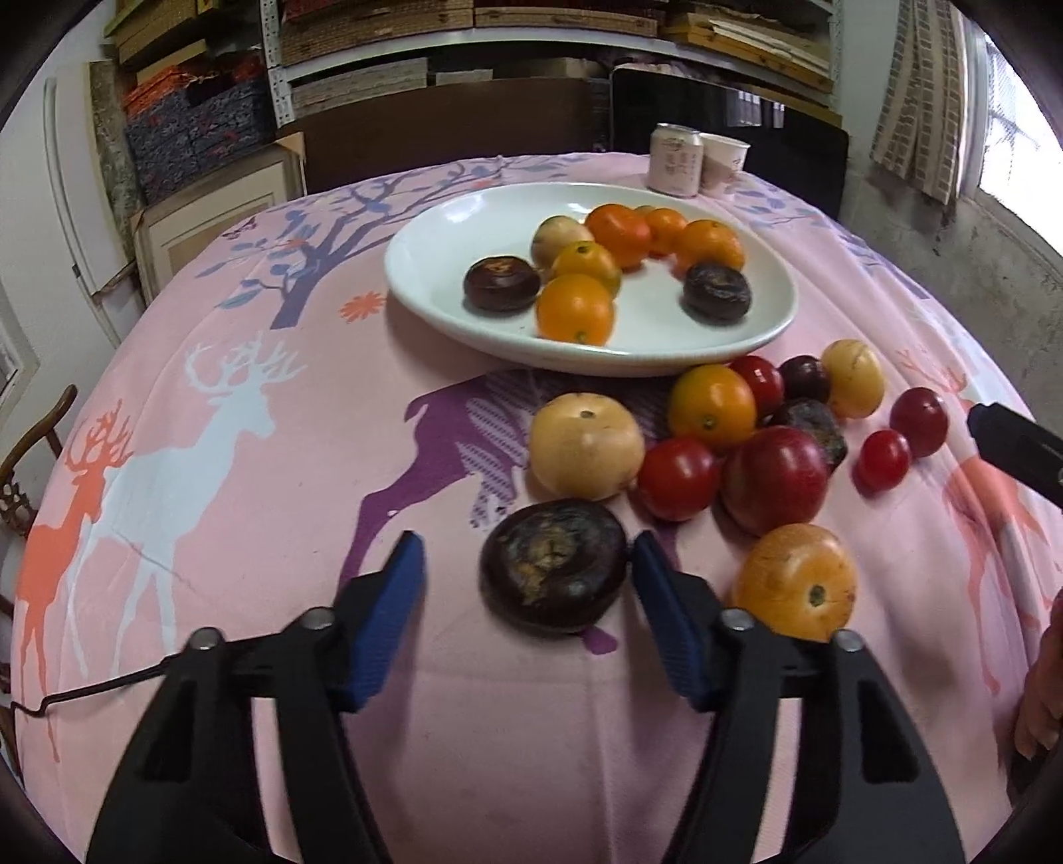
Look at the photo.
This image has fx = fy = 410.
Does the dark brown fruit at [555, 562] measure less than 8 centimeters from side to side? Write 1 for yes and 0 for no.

1

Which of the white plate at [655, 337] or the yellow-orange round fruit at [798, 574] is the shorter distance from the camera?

The yellow-orange round fruit.

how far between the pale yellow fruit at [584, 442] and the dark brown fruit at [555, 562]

About 39 millimeters.

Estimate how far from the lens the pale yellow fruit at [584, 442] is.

About 127 millimeters.

